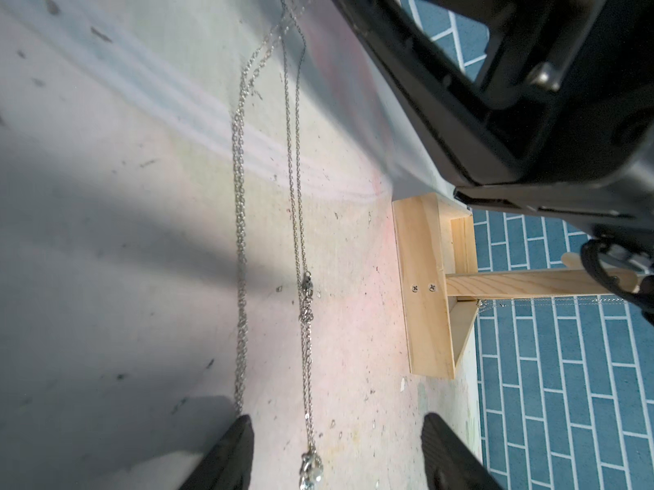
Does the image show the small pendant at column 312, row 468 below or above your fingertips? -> below
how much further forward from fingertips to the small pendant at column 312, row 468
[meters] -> 0.011 m
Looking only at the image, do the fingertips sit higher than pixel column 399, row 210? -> no
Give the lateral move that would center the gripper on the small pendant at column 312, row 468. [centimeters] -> left by 1.2 cm
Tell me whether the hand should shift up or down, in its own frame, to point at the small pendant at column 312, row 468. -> down
